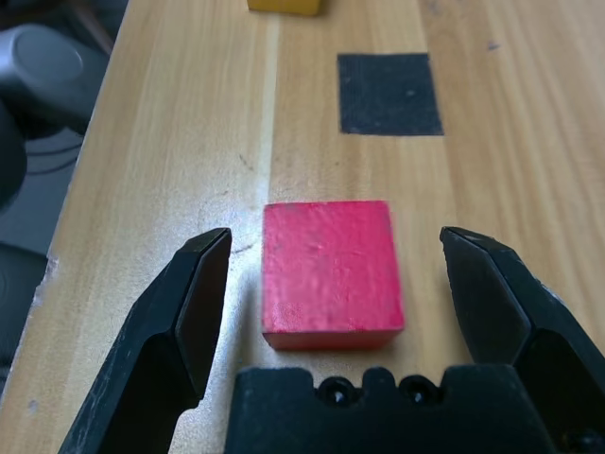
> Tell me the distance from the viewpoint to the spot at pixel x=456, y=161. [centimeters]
16.8
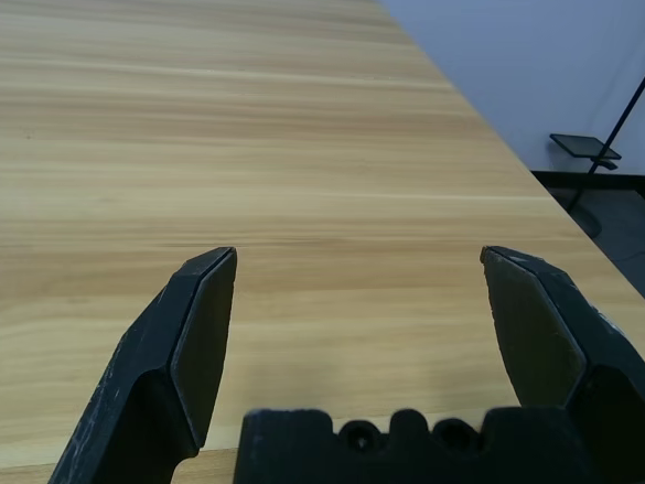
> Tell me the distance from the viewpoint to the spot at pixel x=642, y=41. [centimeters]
144.9
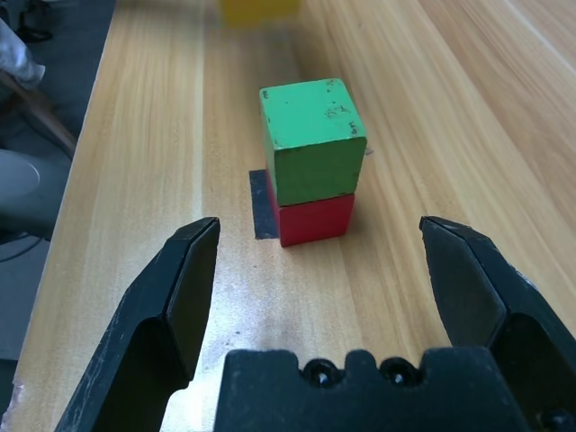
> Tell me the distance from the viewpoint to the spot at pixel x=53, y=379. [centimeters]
16.8
